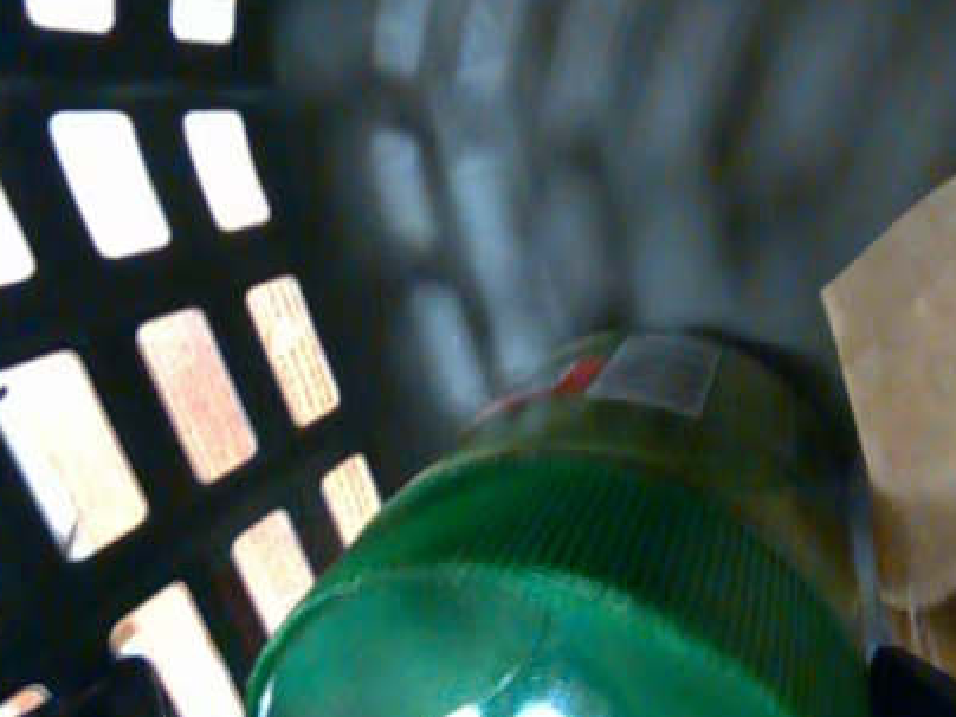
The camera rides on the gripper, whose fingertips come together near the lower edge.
distance camera to the ribbed green lid:
0.068 m
fingertip plane to the white barcode label:
0.033 m
sideways move to the white barcode label:
right 0.021 m
